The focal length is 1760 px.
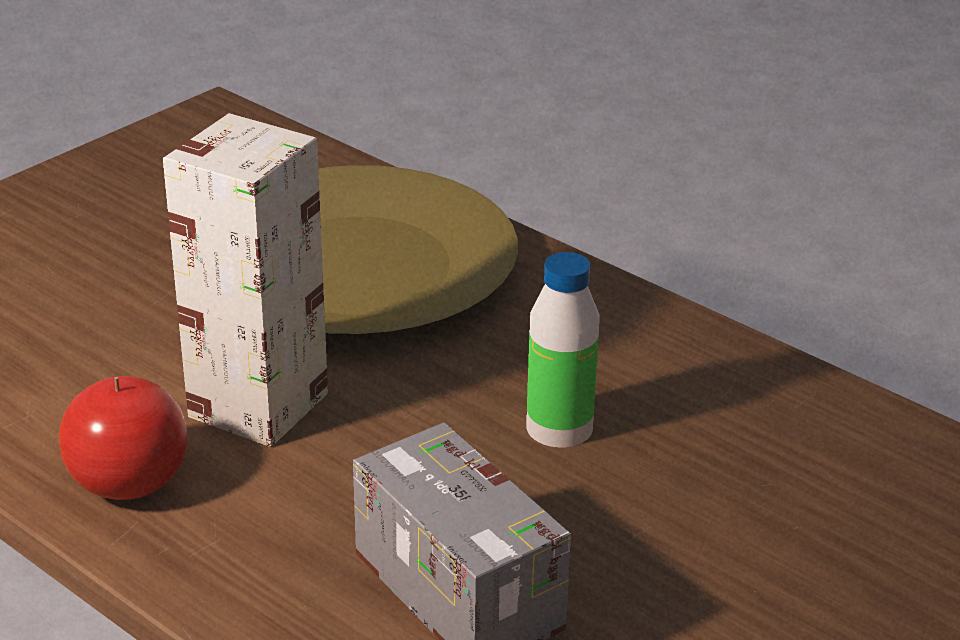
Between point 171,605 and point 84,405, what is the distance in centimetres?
14.6

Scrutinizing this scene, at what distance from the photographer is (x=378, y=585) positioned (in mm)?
1098

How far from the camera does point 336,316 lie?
4.387ft

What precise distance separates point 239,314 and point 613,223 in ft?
6.570

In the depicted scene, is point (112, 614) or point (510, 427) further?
point (510, 427)

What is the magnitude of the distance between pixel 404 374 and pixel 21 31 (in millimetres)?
2713

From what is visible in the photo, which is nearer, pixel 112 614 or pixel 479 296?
pixel 112 614

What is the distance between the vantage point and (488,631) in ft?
3.351

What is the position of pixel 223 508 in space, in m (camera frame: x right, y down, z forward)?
(-0.169, 0.124, 1.158)

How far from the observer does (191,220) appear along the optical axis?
44.85 inches

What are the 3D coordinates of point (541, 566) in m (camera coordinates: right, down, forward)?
(0.036, 0.143, 1.022)

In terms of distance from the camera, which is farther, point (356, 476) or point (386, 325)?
point (386, 325)

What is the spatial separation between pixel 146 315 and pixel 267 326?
218mm

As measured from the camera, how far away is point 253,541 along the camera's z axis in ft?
3.710

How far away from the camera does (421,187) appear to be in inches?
58.32

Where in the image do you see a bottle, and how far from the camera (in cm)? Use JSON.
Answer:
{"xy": [563, 354], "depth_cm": 117.3}

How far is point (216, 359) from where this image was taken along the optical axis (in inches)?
47.00

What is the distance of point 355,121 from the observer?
3.428 m
